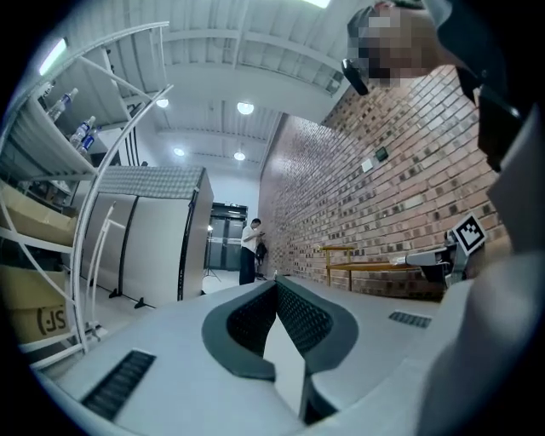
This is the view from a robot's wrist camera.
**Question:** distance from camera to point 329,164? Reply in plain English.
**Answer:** Point 329,164 is at a depth of 5 feet.

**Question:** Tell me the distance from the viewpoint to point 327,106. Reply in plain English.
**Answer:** The distance between the lens and point 327,106 is 4 feet.

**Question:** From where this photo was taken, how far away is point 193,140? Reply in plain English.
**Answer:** The camera is separated from point 193,140 by 16 feet.

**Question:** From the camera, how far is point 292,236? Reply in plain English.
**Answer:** In camera coordinates, point 292,236 has a depth of 7 feet.

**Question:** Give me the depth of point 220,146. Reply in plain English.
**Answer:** As far as I can tell, point 220,146 is 18 feet from the camera.

